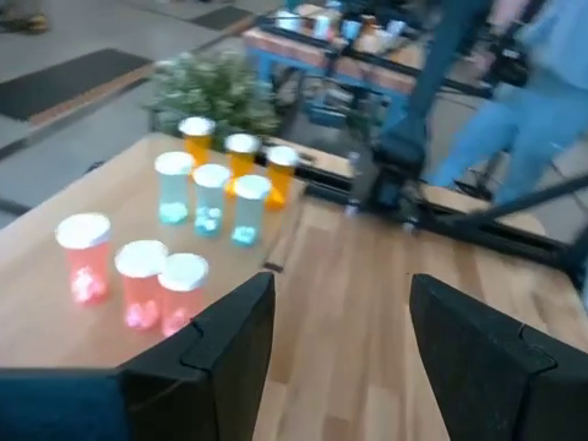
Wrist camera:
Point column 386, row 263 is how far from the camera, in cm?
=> 62.1 centimeters
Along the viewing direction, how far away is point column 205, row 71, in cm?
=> 54.9 centimeters
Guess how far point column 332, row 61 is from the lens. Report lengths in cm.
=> 164.5 centimeters
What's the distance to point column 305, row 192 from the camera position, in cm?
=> 73.7 centimeters
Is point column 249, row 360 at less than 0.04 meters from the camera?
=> No
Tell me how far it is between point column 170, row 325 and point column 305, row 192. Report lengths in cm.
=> 49.5 centimeters
